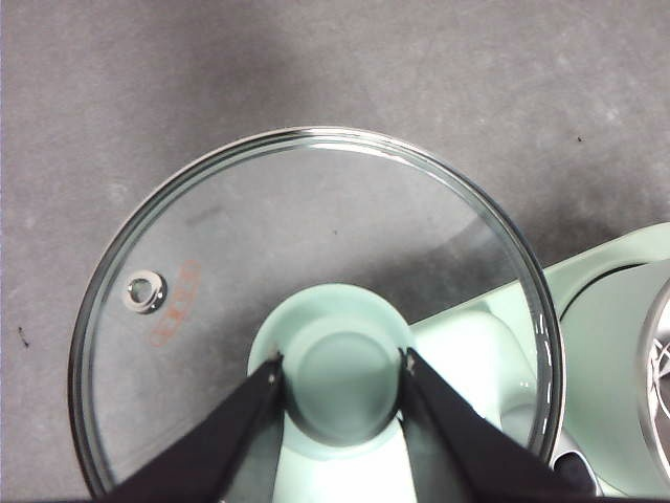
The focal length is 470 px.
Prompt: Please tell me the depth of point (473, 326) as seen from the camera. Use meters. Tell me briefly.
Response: The camera depth at point (473, 326) is 0.282 meters.

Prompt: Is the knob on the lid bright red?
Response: No, it's pale green.

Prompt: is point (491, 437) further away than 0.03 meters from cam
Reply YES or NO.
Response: YES

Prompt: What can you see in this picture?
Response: Your dark gripper fingers are at the pale green knob of a round glass lid, with a grey surface below and a pale green appliance at the lower right.

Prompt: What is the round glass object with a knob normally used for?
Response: Covering a pot or pan.

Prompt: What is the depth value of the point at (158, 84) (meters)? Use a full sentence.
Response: The image puts the point at (158, 84) at a depth of 0.378 meters.

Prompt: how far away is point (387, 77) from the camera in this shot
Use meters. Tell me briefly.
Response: The camera's distance to point (387, 77) comes out to 0.399 meters.

